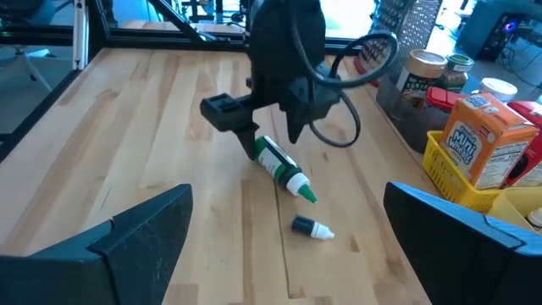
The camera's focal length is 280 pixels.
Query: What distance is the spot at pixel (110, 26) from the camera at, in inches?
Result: The photo places the spot at pixel (110, 26) at a depth of 24.9 inches.
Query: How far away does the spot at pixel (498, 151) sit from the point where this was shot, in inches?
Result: The scene depth at the spot at pixel (498, 151) is 11.2 inches.
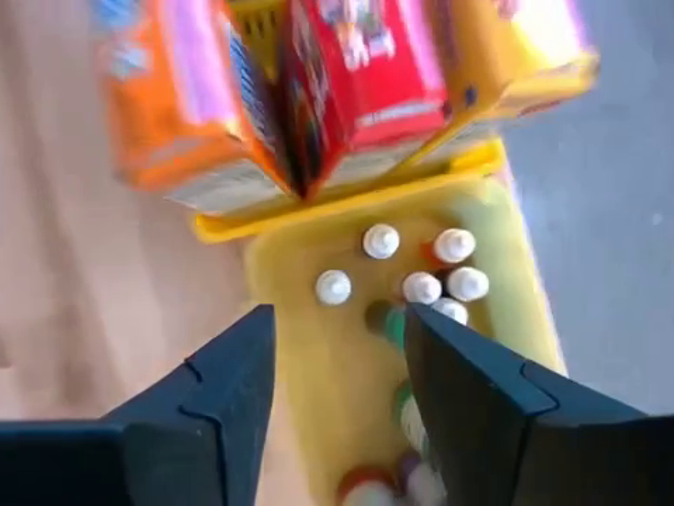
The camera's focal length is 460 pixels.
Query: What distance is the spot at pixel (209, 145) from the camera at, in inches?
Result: The photo places the spot at pixel (209, 145) at a depth of 5.2 inches.
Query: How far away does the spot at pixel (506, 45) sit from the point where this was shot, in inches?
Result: The scene depth at the spot at pixel (506, 45) is 6.0 inches.
